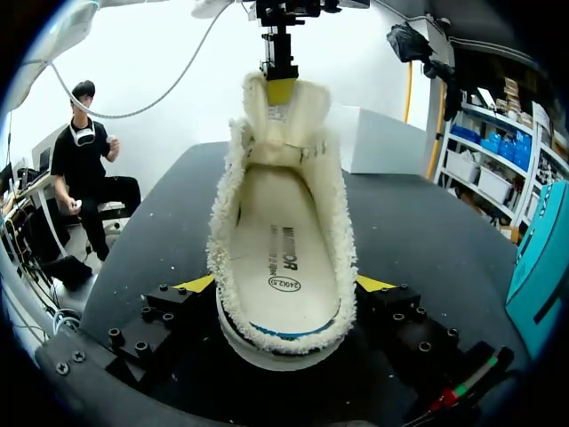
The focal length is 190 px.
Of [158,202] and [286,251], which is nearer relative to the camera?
[286,251]

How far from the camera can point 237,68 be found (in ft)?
3.366

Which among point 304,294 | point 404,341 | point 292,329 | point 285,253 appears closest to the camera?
point 404,341

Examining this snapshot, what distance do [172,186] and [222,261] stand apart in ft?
0.821

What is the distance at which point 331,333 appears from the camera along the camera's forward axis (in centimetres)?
6.2

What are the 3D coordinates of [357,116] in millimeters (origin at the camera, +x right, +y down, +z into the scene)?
(146, -186, 319)

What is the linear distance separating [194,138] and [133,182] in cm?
56.5

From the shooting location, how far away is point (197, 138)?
1.240m

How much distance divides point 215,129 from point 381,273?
1407 mm

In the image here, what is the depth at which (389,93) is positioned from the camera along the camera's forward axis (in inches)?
50.46

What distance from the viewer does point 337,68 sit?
117.2cm

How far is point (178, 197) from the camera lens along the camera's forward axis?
0.231 metres

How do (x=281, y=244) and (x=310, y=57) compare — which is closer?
(x=281, y=244)

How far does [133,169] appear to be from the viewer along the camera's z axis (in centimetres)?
122.8

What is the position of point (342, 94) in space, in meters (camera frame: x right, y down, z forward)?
(0.488, -0.967, 1.295)

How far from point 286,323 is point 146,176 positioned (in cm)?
175.7

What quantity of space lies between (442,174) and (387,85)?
1.259 m

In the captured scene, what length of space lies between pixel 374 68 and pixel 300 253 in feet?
6.032

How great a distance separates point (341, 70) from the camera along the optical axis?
3.874ft

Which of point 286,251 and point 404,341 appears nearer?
point 404,341

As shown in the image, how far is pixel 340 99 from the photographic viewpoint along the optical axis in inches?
51.87

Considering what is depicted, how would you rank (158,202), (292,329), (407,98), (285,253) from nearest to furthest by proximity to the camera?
1. (292,329)
2. (285,253)
3. (158,202)
4. (407,98)

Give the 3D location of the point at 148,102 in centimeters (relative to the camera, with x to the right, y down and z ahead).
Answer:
(-103.7, -82.3, 96.8)
